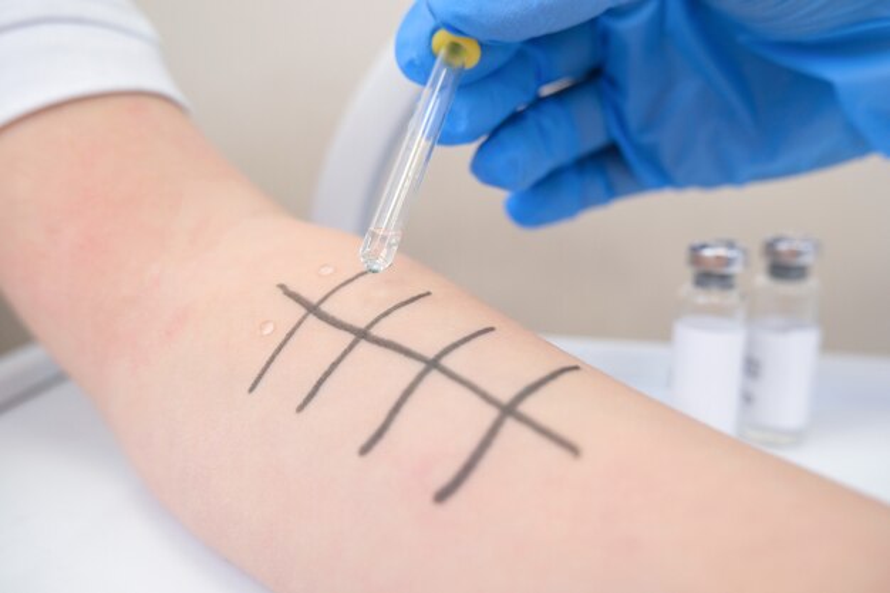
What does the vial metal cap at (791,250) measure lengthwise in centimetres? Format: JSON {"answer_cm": 1.5}
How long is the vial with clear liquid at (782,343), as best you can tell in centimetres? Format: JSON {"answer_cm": 5.6}
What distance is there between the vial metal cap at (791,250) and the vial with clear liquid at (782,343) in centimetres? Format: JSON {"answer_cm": 2.6}
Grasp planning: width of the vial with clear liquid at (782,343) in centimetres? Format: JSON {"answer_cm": 1.9}
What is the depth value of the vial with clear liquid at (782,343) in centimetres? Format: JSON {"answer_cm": 32.2}
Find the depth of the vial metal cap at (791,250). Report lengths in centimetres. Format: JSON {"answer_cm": 32.7}
